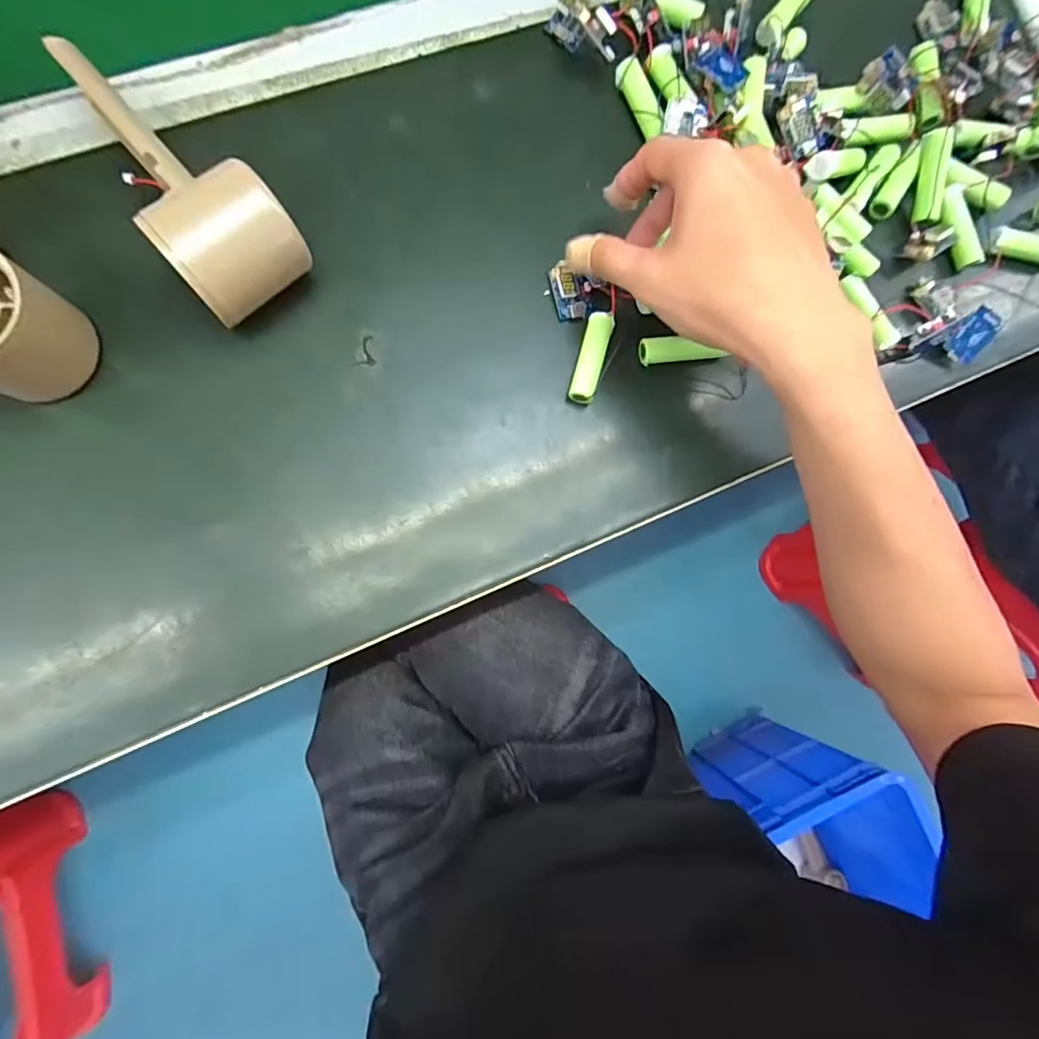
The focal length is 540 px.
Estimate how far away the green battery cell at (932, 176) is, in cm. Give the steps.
Edges: (938, 127), (924, 225)
Physical size: about 6.0 cm
Apparent size = sqrt((938 - 924)^2 + (225 - 127)^2) = 99 px
Distance = focal length * physical size / apparent size = 540 * 6.0 / 99 = 32.7 cm
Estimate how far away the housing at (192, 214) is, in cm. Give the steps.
Edges: (46, 35), (268, 303)
Physical size: about 17.2 cm
Apparent size = sqrt((268 - 46)^2 + (303 - 35)^2) = 348 px
Distance = focal length * physical size / apparent size = 540 * 17.2 / 348 = 26.7 cm
